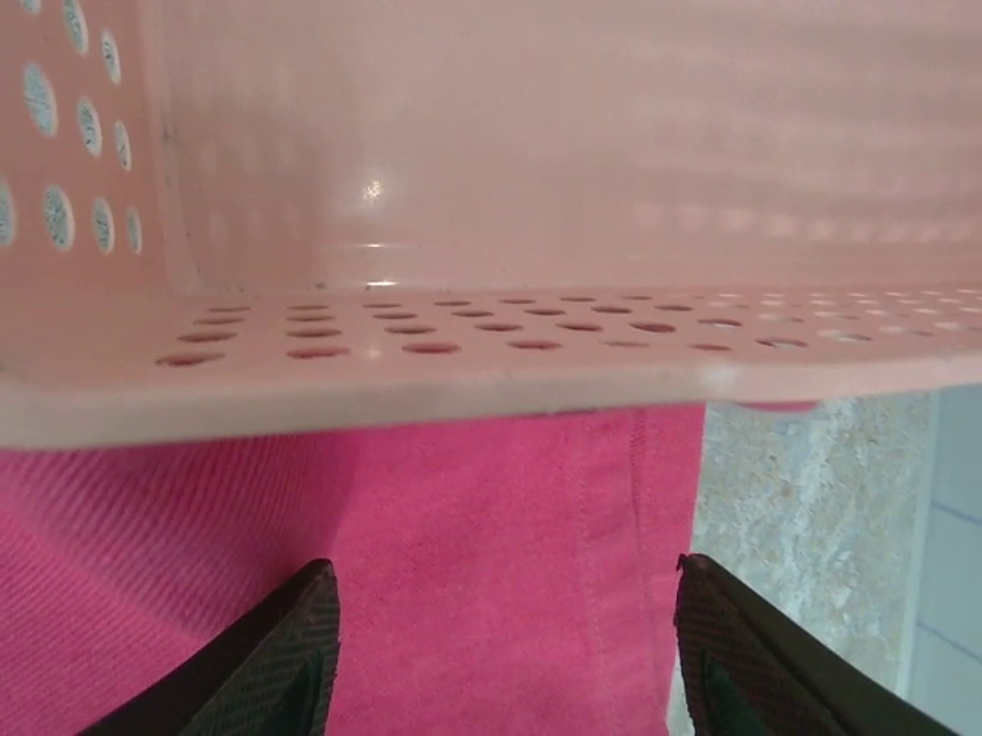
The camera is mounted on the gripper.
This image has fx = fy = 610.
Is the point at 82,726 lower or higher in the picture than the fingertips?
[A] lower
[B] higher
[A]

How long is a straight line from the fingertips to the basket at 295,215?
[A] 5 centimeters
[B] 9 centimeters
[B]

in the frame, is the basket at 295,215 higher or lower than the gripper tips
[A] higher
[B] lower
[A]

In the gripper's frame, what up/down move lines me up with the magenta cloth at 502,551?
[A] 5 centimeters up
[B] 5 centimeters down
[B]

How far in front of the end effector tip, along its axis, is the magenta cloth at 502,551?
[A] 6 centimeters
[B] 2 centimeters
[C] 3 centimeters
[A]

